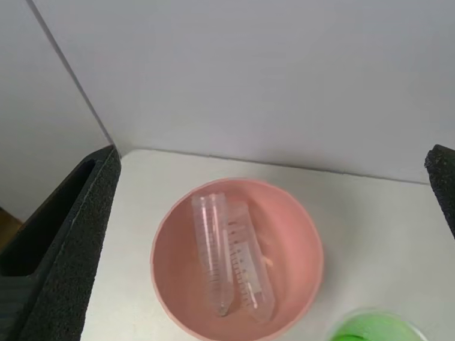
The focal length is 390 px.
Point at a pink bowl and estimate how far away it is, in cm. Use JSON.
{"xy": [286, 231], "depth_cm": 38.0}
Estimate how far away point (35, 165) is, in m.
0.574
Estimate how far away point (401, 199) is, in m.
0.435
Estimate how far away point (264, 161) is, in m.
0.461
